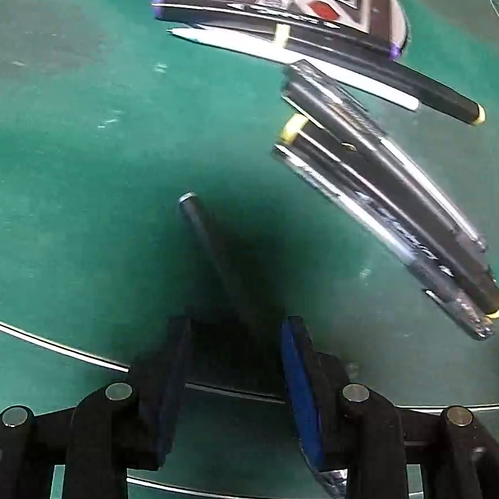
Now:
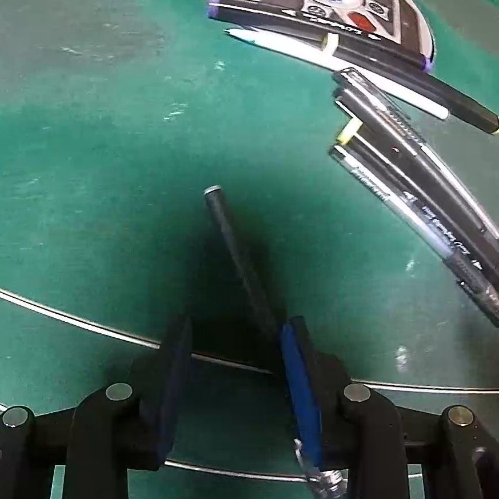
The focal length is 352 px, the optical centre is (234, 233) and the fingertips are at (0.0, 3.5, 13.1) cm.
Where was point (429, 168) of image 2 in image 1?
[390, 164]
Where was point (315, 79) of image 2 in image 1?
[263, 74]
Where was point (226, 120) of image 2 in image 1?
[164, 124]
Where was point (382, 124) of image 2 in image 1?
[335, 118]
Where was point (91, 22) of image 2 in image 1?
[43, 32]
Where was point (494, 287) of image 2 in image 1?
[467, 295]
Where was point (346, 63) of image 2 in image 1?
[298, 55]
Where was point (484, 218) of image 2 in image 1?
[458, 218]
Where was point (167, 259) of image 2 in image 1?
[114, 272]
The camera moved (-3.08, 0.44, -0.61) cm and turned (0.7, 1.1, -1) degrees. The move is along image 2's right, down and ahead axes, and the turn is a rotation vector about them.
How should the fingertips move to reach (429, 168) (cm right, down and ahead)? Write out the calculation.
Match in image 1: (390, 164)
Lens distortion: too large to triangulate
Depth ≈ 16.2 cm
Right of the camera ≈ 10.3 cm
Down from the camera ≈ -3.4 cm
Offset = (right, down, depth) - fingertips = (10.3, -3.4, 16.2) - (0.0, 3.5, 13.1) = (10.3, -6.9, 3.1) cm
Would the fingertips close on that exact spot? no
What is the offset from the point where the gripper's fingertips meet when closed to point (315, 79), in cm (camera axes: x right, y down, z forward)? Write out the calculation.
Match in image 1: (263, 74)
Lens distortion: too large to triangulate
Depth ≈ 17.8 cm
Right of the camera ≈ 4.5 cm
Down from the camera ≈ -8.5 cm
Offset = (right, down, depth) - fingertips = (4.5, -8.5, 17.8) - (0.0, 3.5, 13.1) = (4.5, -12.0, 4.7) cm
Would the fingertips close on that exact spot? no
